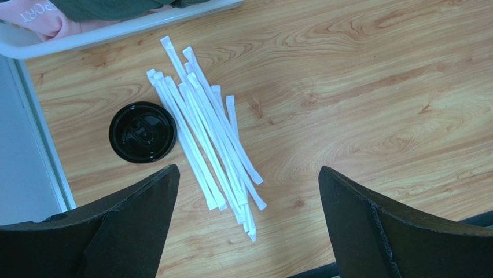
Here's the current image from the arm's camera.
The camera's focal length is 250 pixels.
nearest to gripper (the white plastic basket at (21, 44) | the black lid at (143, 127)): black lid
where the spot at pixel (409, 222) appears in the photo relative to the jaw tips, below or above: below
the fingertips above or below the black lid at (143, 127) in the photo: below
